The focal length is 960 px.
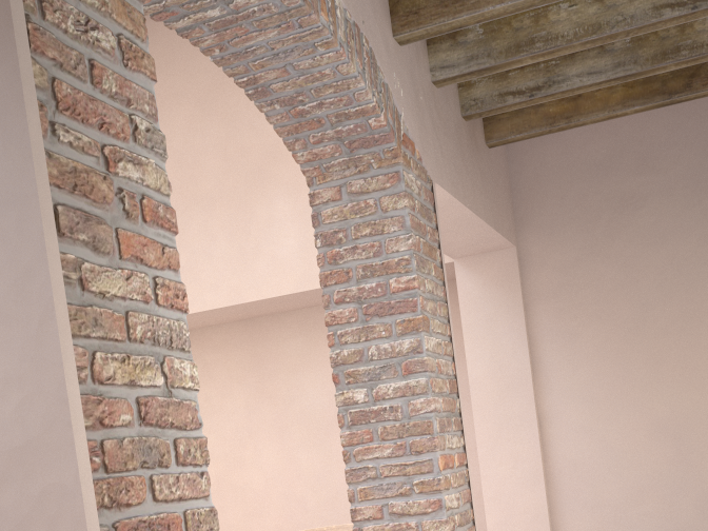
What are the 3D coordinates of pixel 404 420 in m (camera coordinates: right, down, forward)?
(0.19, 0.59, 3.66)

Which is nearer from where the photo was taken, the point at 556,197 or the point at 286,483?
the point at 556,197

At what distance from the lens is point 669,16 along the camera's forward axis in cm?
414

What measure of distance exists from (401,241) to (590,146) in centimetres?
252

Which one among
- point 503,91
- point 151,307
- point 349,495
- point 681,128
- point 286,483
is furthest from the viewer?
point 286,483

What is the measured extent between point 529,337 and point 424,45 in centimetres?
210

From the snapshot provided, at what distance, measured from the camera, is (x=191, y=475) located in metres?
1.87

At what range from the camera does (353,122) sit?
368 centimetres

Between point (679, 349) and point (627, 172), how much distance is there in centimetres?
107

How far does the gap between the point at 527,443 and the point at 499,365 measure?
502 mm

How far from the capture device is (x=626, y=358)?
564 cm

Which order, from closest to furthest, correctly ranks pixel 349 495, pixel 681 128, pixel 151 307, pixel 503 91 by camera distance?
pixel 151 307 < pixel 349 495 < pixel 503 91 < pixel 681 128

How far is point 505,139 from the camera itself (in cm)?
542

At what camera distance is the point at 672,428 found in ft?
18.0

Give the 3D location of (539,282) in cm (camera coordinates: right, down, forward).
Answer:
(112, 11, 589)

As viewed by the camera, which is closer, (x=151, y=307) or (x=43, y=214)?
(x=43, y=214)

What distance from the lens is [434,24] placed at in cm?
390

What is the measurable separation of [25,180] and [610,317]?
458cm

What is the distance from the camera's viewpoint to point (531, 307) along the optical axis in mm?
5881

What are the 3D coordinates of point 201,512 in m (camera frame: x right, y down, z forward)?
(-0.31, 0.49, 1.88)

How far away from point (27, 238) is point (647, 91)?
4.18m

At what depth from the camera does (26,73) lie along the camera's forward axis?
1.68 metres

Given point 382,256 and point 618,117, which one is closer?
point 382,256
